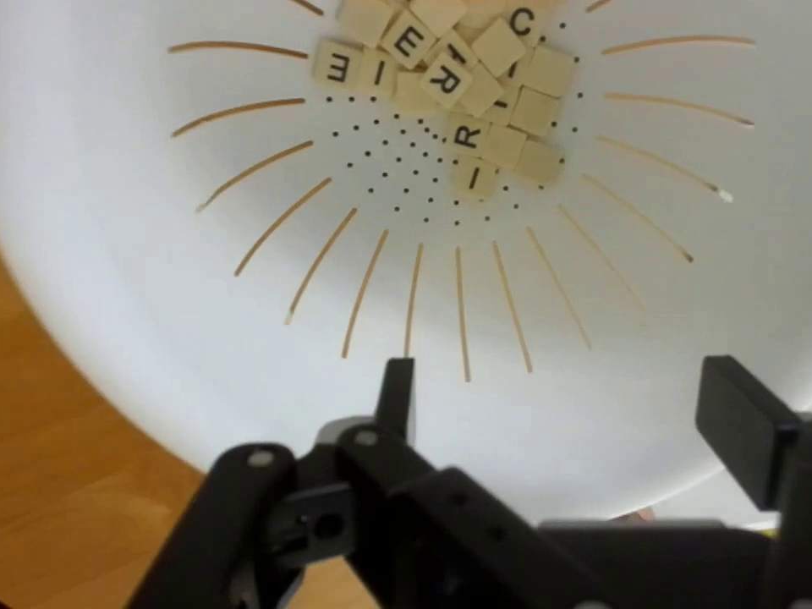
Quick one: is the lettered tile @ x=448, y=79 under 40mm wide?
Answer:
yes
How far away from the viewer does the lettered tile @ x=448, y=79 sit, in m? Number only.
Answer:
0.287
